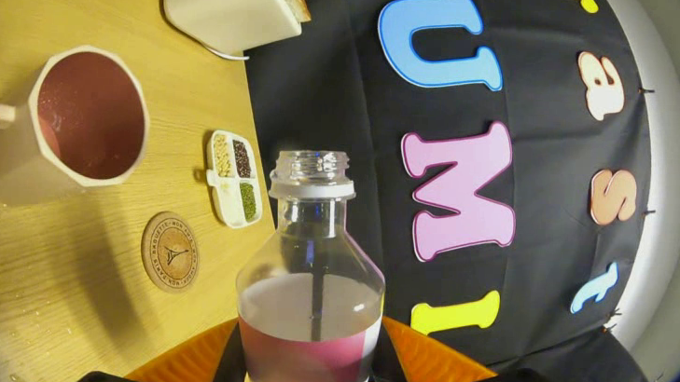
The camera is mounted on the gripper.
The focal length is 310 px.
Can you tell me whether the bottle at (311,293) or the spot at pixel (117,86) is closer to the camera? The bottle at (311,293).
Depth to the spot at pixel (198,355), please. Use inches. 3.7in.
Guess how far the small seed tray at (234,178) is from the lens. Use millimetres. 440mm.
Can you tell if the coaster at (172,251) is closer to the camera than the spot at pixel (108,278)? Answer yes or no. No.
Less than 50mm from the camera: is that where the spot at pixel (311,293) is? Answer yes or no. No.
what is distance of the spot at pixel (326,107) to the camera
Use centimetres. 66.8cm.
